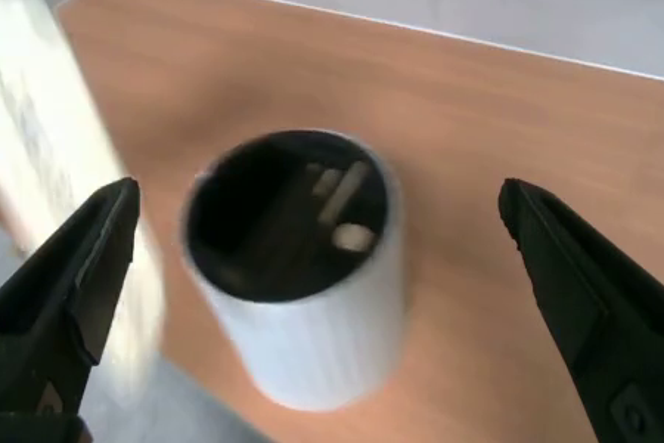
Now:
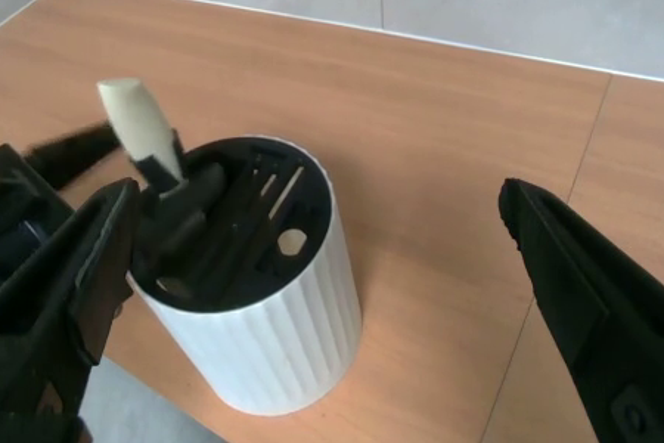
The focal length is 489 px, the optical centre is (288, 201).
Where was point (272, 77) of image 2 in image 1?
[317, 74]
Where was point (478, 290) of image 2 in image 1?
[523, 297]
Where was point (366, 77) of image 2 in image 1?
[412, 77]
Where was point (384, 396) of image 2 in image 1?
[423, 398]
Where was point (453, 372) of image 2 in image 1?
[495, 379]
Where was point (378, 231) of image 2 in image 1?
[421, 233]
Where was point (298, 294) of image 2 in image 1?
[357, 290]
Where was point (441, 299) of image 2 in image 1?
[485, 304]
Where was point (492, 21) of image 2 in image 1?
[546, 25]
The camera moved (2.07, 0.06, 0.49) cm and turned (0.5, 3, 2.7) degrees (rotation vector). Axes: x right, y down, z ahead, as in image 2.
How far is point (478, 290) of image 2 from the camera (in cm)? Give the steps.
Same point in image 1: (523, 297)
Lens distortion: small
Corrected for the turn = (523, 297) rotated by (-0.5, -3, -2.7) degrees = (497, 289)
Parallax in x = 497 - 478 = 19 px
Pixels from centre = 497 - 288 = 209 px
Depth = (focal length · move right - pixels from centre · move ahead) / parallax = (489 · 2.07 - 209 · 0.49) / 19 = (1012.23 - 102.41) / 19 = 909.82 / 19 = 47.9 cm
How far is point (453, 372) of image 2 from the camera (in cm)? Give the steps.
Same point in image 1: (495, 379)
Lens distortion: small
Corrected for the turn = (495, 379) rotated by (-0.5, -3, -2.7) degrees = (474, 371)
Parallax in x = 474 - 453 = 21 px
Pixels from centre = 474 - 288 = 186 px
Depth = (focal length · move right - pixels from centre · move ahead) / parallax = (489 · 2.07 - 186 · 0.49) / 21 = (1012.23 - 91.14) / 21 = 921.09 / 21 = 43.9 cm
